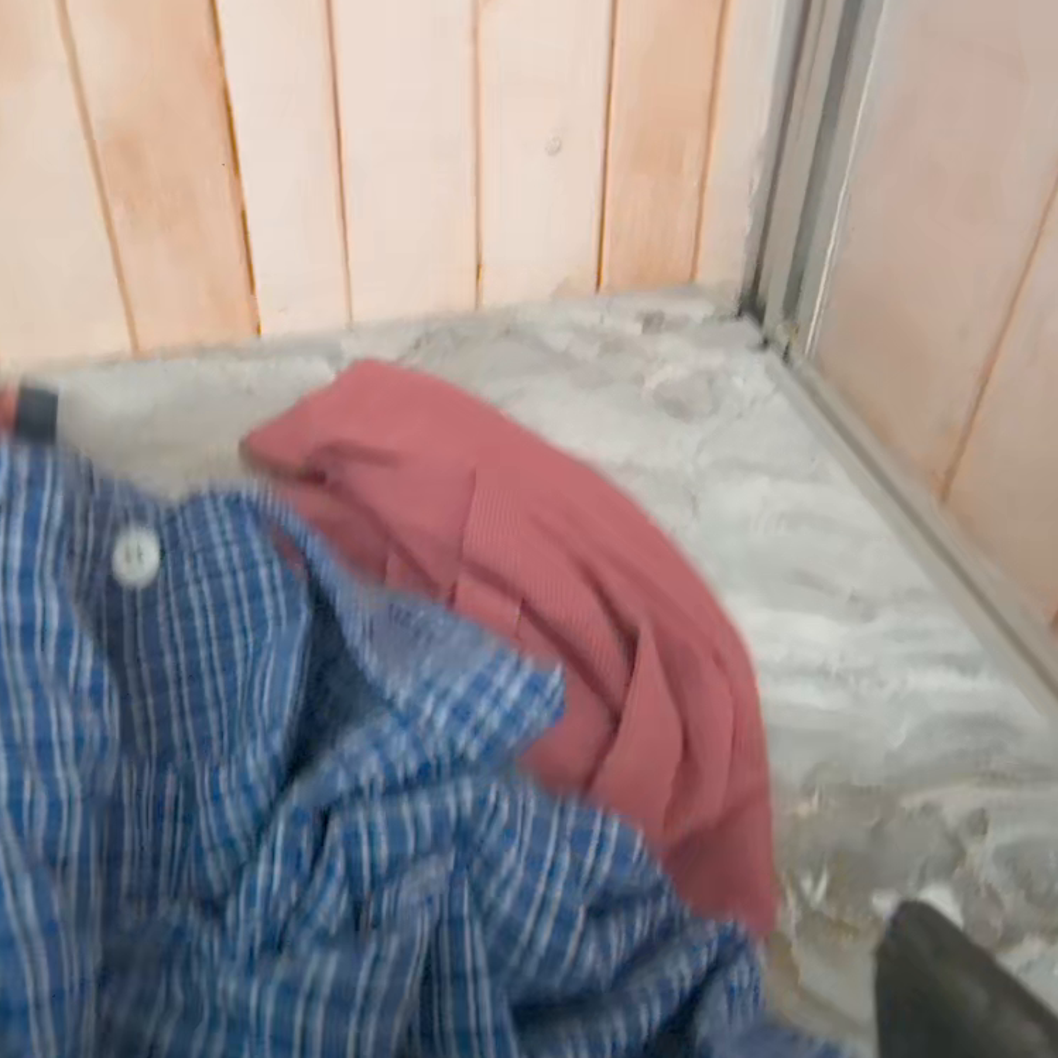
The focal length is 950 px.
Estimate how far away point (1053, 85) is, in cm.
34.8
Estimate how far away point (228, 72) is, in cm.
44.0
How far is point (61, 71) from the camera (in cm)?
43.0
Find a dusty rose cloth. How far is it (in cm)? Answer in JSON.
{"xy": [452, 507], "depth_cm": 31.9}
